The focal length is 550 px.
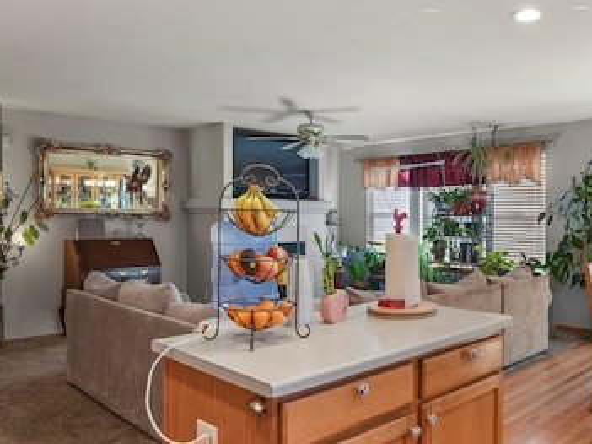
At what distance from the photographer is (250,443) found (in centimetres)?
156

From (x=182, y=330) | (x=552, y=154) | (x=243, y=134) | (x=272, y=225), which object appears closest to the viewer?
(x=272, y=225)

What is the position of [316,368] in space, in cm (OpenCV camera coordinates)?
(6, 40, 154)

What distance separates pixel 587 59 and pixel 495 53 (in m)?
0.68

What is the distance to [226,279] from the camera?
389 centimetres

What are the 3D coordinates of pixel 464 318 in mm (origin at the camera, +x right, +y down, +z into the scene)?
(690, 392, 2188)

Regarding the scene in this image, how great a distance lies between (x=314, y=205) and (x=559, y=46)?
4.67 meters

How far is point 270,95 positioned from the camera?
503 cm

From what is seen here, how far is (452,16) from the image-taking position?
113 inches

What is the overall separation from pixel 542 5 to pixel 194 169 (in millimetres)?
5266

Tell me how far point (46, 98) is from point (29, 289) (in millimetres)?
2085

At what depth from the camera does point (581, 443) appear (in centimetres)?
295

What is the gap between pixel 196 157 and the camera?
7227 millimetres

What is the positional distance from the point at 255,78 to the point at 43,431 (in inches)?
108

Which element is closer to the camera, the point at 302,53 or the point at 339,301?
the point at 339,301

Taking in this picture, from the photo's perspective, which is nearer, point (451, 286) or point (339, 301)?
point (339, 301)

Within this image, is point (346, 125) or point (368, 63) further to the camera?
point (346, 125)

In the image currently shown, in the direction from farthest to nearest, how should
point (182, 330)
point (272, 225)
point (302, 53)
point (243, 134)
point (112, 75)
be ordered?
1. point (243, 134)
2. point (112, 75)
3. point (302, 53)
4. point (182, 330)
5. point (272, 225)

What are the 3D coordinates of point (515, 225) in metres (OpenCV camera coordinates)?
(2.68, 0.04, 6.43)

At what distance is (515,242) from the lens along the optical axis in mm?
6429

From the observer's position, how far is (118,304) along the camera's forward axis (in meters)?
3.69

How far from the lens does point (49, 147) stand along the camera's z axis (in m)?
6.39

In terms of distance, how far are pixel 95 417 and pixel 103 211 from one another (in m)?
3.42
